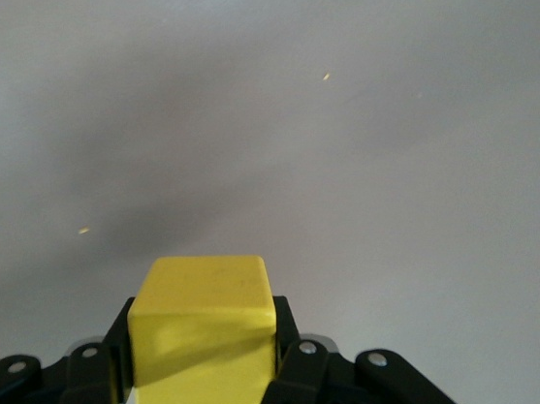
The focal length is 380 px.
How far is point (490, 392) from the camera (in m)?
0.47
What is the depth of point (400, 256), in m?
0.37
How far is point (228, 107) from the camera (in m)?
0.30
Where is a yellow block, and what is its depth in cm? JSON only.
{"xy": [203, 324], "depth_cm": 12.2}
